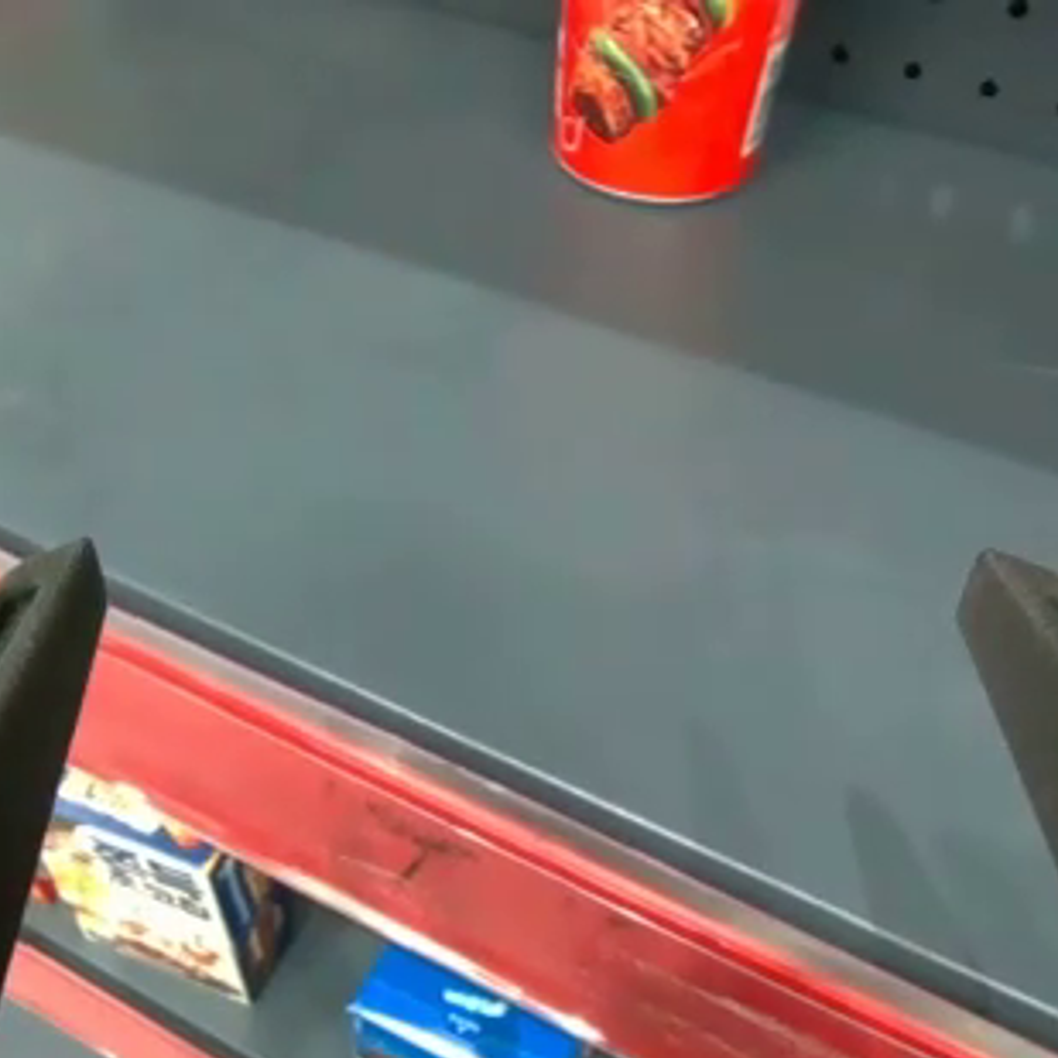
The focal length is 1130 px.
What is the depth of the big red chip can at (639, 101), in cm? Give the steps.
True size ≈ 6.7 cm
Endpoints: (556, 101), (768, 101)
Size in the image = 768 - 556 = 212 px
Distance from the camera = focal length * true size / size in the image = 1130 * 6.7 / 212 = 35.7 cm
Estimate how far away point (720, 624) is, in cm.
26.0
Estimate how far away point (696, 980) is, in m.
0.220
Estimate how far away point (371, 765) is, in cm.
23.5
